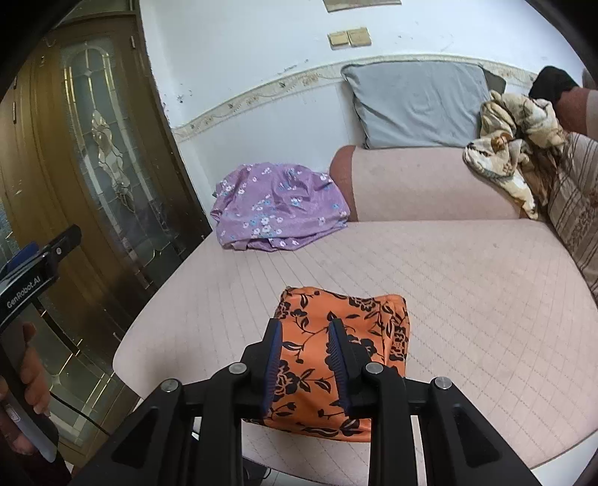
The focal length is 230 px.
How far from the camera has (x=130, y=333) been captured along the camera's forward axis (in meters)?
0.539

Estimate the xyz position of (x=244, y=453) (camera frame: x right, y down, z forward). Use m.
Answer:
(-0.090, 0.293, 0.254)

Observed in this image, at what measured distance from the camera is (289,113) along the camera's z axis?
2.918 feet

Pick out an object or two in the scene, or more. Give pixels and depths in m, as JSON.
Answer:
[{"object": "orange cloth", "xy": [374, 322], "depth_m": 0.352}]

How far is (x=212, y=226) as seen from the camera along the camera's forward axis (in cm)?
135.2

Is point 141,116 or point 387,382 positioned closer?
point 387,382

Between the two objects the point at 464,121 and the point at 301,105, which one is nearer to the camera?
the point at 464,121

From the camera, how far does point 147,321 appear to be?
0.568 m

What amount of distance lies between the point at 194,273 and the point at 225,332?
0.342 meters

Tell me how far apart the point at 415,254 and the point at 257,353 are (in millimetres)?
548

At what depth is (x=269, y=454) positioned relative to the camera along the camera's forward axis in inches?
9.85

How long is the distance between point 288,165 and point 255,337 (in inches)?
28.76

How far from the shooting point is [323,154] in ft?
3.183

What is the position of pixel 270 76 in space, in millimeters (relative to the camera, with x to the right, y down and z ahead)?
(-151, -860, 788)

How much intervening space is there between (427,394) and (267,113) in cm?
115.6

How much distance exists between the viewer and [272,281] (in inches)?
23.19

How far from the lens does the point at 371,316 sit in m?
0.364

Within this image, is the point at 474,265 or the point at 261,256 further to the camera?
the point at 261,256
